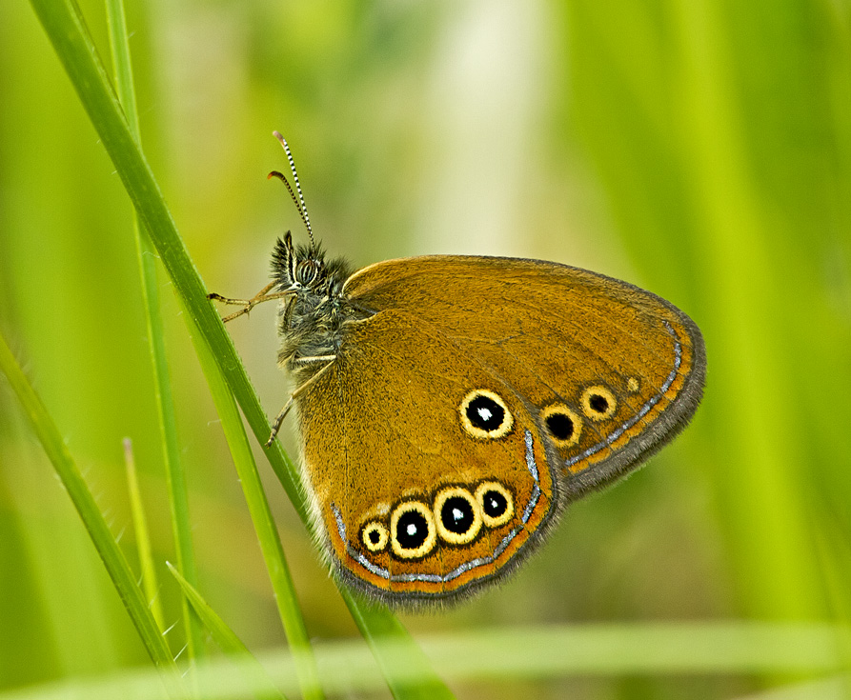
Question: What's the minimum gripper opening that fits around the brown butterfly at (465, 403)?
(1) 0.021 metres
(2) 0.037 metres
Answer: (1)

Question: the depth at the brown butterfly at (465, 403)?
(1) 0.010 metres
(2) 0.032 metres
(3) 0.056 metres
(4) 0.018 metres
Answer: (3)

